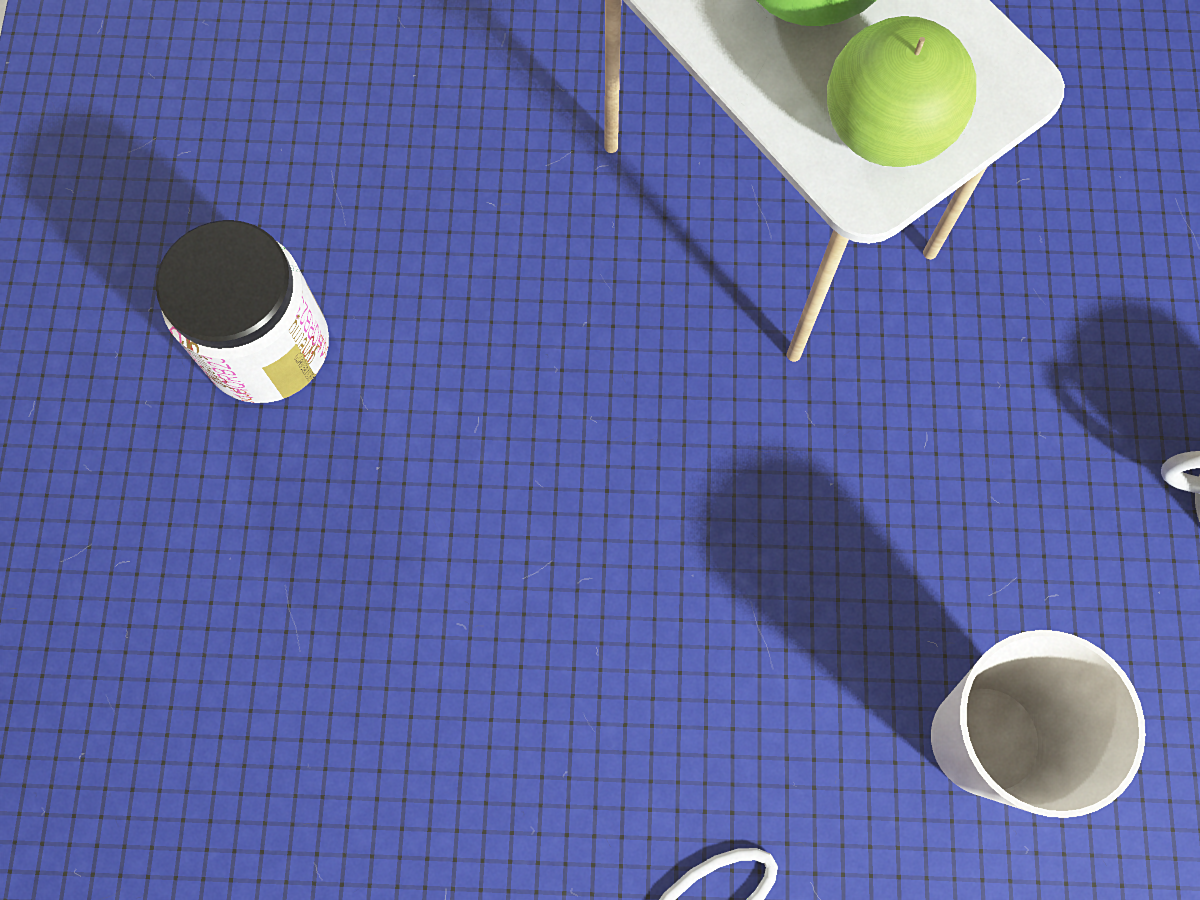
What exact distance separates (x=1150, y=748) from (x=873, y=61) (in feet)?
1.43

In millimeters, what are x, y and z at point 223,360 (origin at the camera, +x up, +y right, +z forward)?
(51, -216, 728)

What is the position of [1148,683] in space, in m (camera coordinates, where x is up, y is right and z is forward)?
(-0.138, 0.325, 0.752)

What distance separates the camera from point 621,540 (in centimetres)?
77.8

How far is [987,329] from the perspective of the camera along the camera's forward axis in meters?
0.82

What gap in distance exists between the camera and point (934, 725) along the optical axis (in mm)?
731

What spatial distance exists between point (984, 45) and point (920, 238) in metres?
0.20

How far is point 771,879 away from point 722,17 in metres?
0.47

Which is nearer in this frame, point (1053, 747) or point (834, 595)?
point (1053, 747)

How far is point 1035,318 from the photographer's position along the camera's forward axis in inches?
32.32

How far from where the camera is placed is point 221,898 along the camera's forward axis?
0.72 meters

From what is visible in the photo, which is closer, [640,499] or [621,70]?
[640,499]

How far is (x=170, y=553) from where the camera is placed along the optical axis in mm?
776

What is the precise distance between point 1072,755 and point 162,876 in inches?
20.16

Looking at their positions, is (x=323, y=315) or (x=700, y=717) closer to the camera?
(x=700, y=717)

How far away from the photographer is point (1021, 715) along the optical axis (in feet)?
2.44

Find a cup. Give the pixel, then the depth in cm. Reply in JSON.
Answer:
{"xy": [1042, 726], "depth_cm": 73.2}

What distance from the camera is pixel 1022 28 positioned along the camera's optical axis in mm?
885
